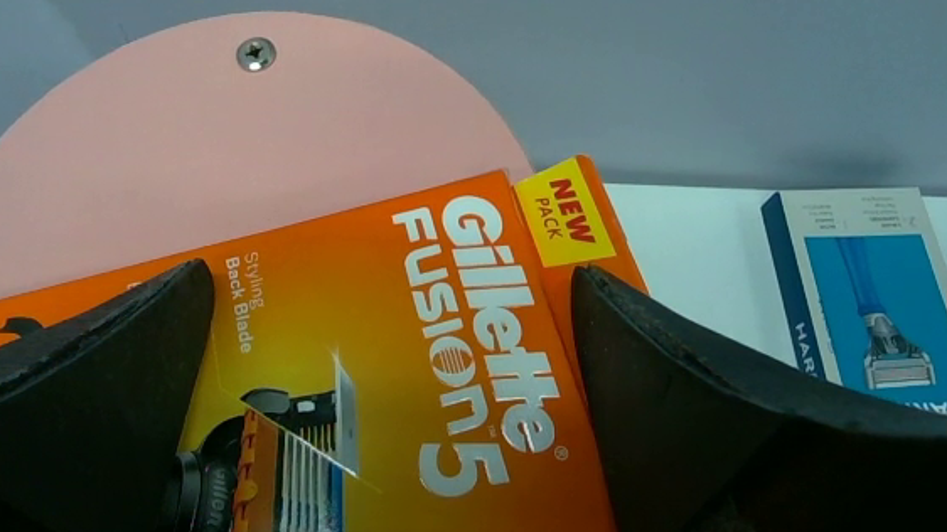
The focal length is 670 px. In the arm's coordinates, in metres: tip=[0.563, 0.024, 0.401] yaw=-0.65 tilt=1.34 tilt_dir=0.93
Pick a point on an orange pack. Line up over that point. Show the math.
Orange pack: pixel (388, 372)
Where the gripper would land: (393, 275)
Offset right in the image ≈ 0.000 m
Offset up in the image ≈ -0.023 m
Image right, in the arm's axes = (cos(yaw), sin(yaw)) = (cos(-0.65), sin(-0.65)) = (0.796, -0.605)
Image up, in the arm's axes = (-sin(yaw), cos(yaw)) = (0.605, 0.796)
Move = offset right · image right + offset up · image up = 0.000 · (0.796, -0.605) + (-0.023) · (0.605, 0.796) = (-0.014, -0.018) m
Target = tip + move = (0.563, 0.024) + (-0.014, -0.018) = (0.549, 0.006) m
Distance to move = √((-0.014)² + (-0.018)²) = 0.023 m
Lined up before the move (within 0.02 m)? 0.023 ≥ 0.02, so no
